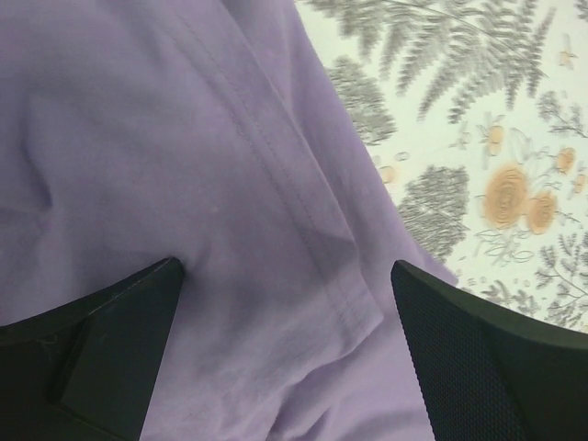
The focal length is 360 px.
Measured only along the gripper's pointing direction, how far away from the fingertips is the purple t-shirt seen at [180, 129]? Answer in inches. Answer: around 1.3in
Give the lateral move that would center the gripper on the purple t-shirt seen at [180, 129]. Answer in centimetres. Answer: left: 3.9cm
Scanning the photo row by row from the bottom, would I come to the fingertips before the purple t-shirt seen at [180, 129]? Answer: yes
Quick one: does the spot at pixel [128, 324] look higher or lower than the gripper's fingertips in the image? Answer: lower
